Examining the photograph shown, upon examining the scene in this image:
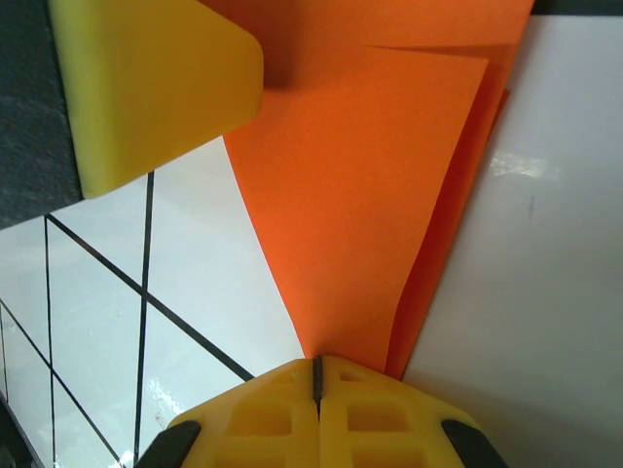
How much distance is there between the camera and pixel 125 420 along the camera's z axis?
174mm

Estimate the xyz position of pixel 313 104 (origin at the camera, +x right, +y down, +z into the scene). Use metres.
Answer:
(0.001, -0.029, 0.083)

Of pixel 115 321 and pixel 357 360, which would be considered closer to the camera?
pixel 357 360

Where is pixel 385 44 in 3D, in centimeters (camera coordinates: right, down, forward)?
(1.4, -3.6, 7.2)

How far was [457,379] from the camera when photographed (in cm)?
7.4

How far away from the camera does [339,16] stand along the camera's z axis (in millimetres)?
76

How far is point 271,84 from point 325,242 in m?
0.039

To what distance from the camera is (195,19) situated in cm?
6.1

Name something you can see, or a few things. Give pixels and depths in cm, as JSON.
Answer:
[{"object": "paper", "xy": [370, 195], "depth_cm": 7.8}]

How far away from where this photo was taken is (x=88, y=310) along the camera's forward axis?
18.3 centimetres

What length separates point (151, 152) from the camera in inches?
2.39

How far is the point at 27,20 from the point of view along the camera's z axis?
4.7 centimetres

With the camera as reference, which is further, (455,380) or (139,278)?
(139,278)

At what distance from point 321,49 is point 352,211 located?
0.034 meters

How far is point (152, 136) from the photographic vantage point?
0.197 ft

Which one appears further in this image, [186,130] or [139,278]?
[139,278]

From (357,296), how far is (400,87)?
43 mm

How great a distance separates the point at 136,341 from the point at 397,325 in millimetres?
120
